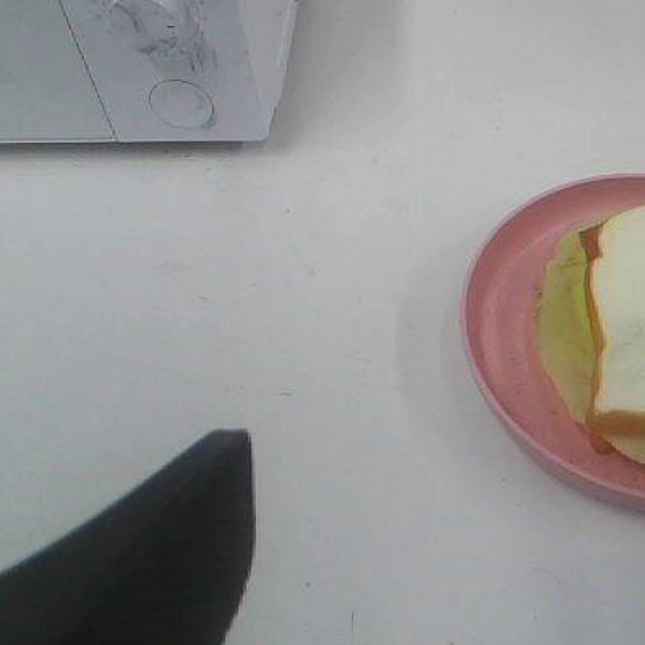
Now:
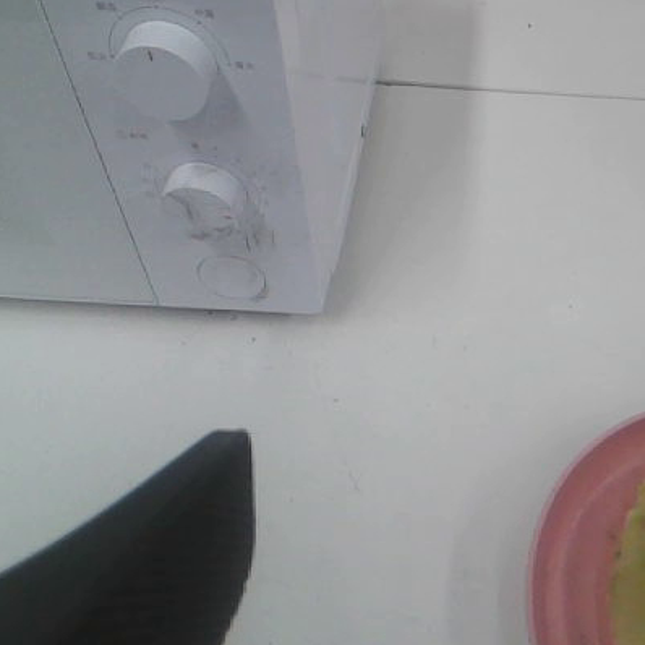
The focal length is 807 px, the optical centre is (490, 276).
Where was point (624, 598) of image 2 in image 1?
[546, 324]
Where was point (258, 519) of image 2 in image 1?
[225, 300]
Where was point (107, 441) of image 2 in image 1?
[83, 252]
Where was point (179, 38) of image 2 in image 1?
out of view
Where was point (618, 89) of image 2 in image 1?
out of view
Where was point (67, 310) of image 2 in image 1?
[35, 157]
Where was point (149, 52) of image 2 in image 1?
out of view
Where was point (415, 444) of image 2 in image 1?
[362, 238]
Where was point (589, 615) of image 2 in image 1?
[518, 345]
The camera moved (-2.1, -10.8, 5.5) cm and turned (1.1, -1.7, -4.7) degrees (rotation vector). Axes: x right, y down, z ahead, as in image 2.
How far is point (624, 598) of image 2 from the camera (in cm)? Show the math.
In image 1: (546, 324)
Lens distortion: small
Without the rotation = (546, 324) rotated by (-1.1, 1.7, 4.7) degrees = (565, 345)
Disparity in y = 345 - 598 = -253 px
Pixels from centre = 345 - 276 = 69 px
Depth = (focal length * move down - pixels from centre * move ahead) / disparity = (807 * (-10.8) - 69 * 5.5) / (-253) = (-8715.6 - 379.5) / (-253) = -9095.1 / (-253) = 35.9 cm
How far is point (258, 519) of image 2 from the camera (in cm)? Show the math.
In image 1: (225, 300)
Lens distortion: small
Without the rotation = (225, 300) rotated by (-1.1, 1.7, 4.7) degrees = (249, 295)
Disparity in y = 295 - 519 = -224 px
Pixels from centre = 295 - 276 = 19 px
Depth = (focal length * move down - pixels from centre * move ahead) / disparity = (807 * (-10.8) - 19 * 5.5) / (-224) = (-8715.6 - 104.5) / (-224) = -8820.1 / (-224) = 39.4 cm
